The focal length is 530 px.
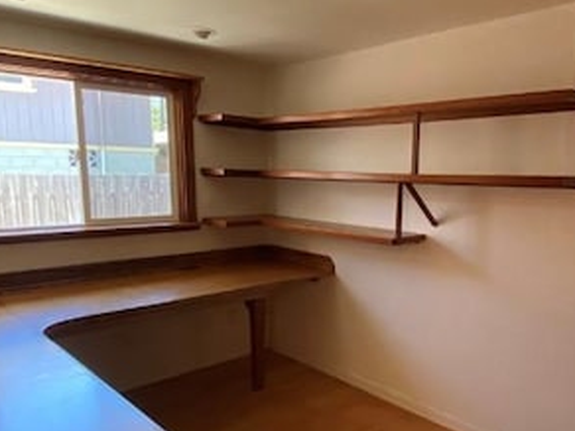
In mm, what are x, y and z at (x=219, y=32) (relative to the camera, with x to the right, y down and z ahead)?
(-352, -1003, 3134)

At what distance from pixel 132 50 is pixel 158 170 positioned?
76cm

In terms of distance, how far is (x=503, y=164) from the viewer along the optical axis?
2607 mm

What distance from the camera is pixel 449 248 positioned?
2865mm

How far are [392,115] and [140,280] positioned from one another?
185cm

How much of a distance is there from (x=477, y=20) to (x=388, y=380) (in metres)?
2.18

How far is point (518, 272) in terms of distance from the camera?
2.53 metres

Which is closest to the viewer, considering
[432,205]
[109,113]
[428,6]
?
[428,6]

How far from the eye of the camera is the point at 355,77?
11.4ft

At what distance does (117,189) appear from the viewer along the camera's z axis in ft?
11.7

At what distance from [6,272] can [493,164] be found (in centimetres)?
272

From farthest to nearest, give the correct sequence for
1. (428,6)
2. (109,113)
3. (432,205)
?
(109,113), (432,205), (428,6)

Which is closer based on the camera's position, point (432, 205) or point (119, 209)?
point (432, 205)

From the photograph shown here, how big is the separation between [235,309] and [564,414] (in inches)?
97.8

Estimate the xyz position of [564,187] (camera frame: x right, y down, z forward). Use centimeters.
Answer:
(123, -12, 223)

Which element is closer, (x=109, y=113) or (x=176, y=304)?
(x=176, y=304)

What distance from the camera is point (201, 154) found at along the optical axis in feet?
12.7

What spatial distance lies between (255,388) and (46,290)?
141 cm

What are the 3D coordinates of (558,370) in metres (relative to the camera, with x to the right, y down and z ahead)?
(1.32, 0.76, 2.36)

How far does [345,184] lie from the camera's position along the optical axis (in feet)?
11.7

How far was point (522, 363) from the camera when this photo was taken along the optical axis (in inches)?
99.0

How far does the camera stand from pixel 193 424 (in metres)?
3.09

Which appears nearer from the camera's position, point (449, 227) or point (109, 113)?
point (449, 227)
